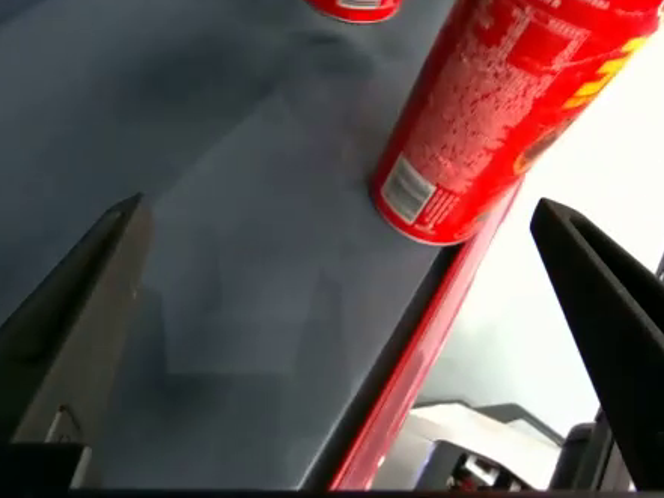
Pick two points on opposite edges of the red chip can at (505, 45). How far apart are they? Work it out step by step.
Real size: about 6.2 cm
Edges: (457, 1), (579, 113)
Size in pixels = sqrt((579 - 457)^2 + (113 - 1)^2) = 166 px
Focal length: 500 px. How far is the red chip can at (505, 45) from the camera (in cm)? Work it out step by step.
Depth = focal length * real size / size in pixels = 500 * 6.2 / 166 = 18.7 cm
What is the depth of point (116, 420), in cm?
19.9
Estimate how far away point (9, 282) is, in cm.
22.1
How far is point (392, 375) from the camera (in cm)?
22.7
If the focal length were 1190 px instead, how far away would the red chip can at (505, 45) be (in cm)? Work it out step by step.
Depth = focal length * real size / size in pixels = 1190 * 6.2 / 166 = 44.4 cm
